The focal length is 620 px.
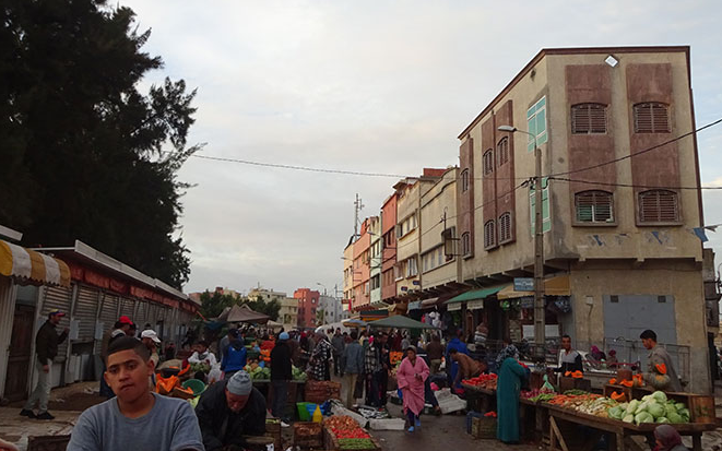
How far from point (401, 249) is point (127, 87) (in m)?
33.4

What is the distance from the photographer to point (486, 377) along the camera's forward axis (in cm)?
1476

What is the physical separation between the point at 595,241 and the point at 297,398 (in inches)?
562

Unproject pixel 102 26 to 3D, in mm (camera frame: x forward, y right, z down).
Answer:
(19091, -7899, -6086)

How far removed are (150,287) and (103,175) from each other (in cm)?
715

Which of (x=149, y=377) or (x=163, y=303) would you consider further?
(x=163, y=303)

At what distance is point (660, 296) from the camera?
23.6 meters

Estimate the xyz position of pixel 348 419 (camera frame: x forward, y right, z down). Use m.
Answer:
(10.35, -0.19, 3.22)

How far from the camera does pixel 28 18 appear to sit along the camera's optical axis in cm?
1734

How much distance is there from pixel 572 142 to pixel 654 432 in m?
18.0

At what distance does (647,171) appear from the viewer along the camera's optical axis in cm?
2376

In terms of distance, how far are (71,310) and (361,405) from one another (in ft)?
26.9

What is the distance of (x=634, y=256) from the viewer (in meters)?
23.2

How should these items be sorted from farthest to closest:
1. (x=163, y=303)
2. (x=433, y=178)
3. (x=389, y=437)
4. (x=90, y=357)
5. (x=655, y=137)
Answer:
1. (x=433, y=178)
2. (x=163, y=303)
3. (x=655, y=137)
4. (x=90, y=357)
5. (x=389, y=437)

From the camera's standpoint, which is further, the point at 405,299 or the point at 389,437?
the point at 405,299

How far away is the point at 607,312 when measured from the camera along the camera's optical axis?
23742mm

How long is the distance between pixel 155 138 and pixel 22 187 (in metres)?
8.09

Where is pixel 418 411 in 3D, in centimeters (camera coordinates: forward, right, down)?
(1324, 125, 396)

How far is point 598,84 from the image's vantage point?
965 inches

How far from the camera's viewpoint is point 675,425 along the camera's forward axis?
27.4 feet

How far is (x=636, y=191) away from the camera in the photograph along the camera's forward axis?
77.5ft

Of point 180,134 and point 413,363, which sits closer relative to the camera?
point 413,363

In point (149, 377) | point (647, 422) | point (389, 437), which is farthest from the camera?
point (389, 437)
